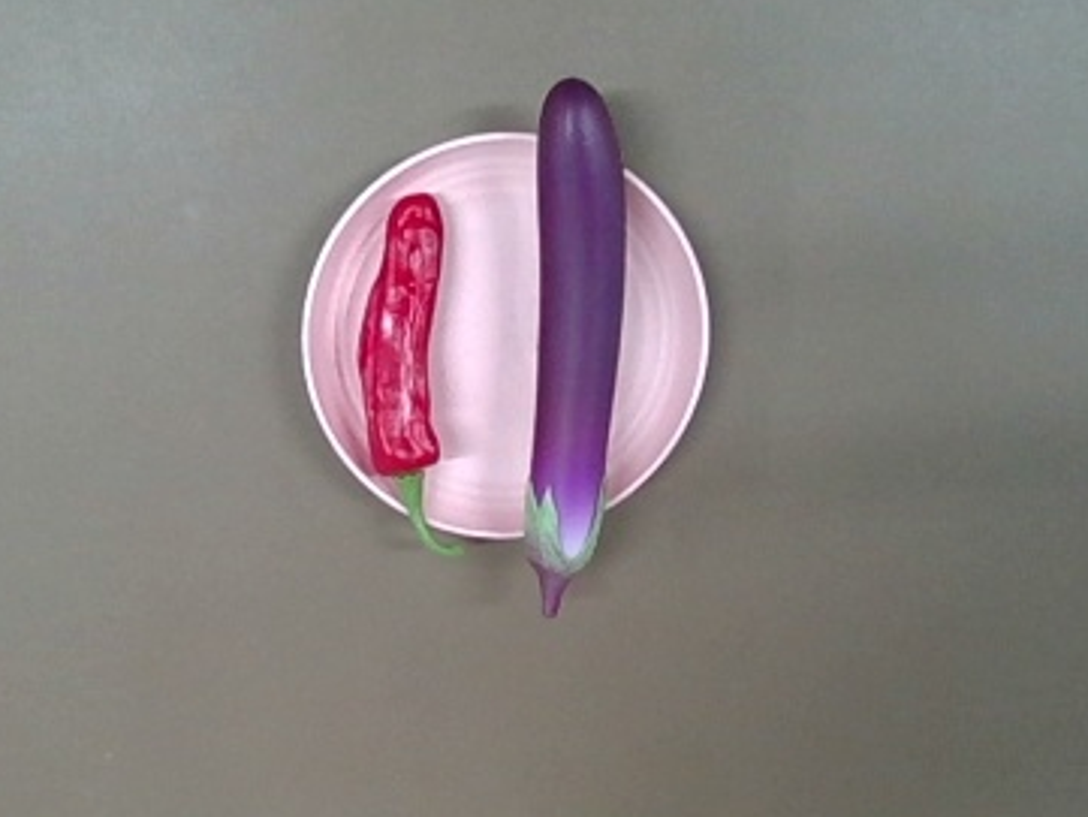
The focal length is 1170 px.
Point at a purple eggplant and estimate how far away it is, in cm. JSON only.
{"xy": [583, 176], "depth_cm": 50.8}
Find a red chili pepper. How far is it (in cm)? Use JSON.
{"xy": [396, 342], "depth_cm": 56.0}
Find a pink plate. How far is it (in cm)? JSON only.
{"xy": [483, 327], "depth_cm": 59.0}
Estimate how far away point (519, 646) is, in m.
0.65
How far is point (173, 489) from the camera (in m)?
0.63
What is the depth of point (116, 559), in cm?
64.2
